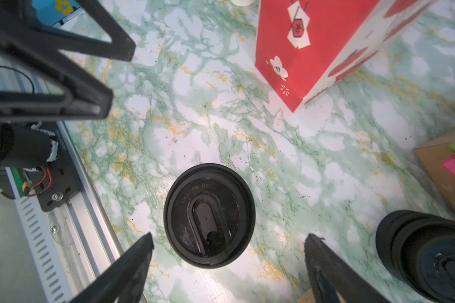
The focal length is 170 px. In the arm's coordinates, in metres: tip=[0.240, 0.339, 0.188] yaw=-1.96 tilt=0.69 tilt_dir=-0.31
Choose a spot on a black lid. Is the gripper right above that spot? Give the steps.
Black lid: at (209, 215)
Where the gripper would land: (229, 223)
Gap right in the image ≈ -0.018 m
Gap up in the image ≈ 0.006 m
Image right, in the arm's axes = (cos(yaw), sin(yaw)) = (cos(-1.96), sin(-1.96)) = (-0.379, -0.925)
Image up, in the arm's axes = (-sin(yaw), cos(yaw)) = (0.925, -0.379)
Move = gap right * image right + gap up * image up = -0.018 * (-0.379, -0.925) + 0.006 * (0.925, -0.379) = (0.012, 0.014) m
Goal = tip + move = (0.240, 0.339) + (0.012, 0.014) = (0.252, 0.353) m
Length of the move = sqrt(0.012^2 + 0.014^2) = 0.018 m
Lined up (within 0.02 m)? 0.018 < 0.02, so yes
